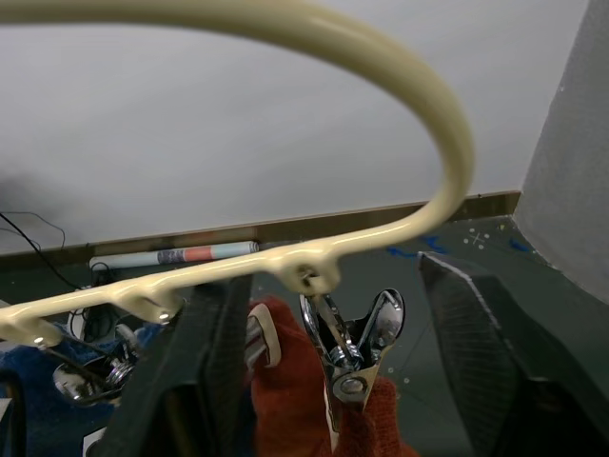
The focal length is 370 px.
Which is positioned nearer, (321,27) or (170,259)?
(321,27)

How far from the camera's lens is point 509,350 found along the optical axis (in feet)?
0.213

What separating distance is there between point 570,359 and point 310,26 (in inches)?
2.83

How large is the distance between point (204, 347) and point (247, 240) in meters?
1.192

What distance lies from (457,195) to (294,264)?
0.039 m

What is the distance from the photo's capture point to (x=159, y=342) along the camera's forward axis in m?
0.068

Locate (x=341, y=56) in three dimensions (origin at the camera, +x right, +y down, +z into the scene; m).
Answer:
(0.006, -0.028, 0.064)

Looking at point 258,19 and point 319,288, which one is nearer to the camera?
point 258,19

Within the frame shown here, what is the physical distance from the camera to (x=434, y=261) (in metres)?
0.095

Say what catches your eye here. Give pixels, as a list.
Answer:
- end clip (351,344)

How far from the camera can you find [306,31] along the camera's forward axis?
2.39 inches

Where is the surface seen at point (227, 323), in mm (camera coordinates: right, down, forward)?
(-15, 19, 73)

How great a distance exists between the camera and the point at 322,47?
6.2 centimetres

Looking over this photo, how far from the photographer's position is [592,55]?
73.1 centimetres

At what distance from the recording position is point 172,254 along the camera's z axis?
1.237 metres

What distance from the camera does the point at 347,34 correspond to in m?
0.062

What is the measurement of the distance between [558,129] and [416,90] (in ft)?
3.355
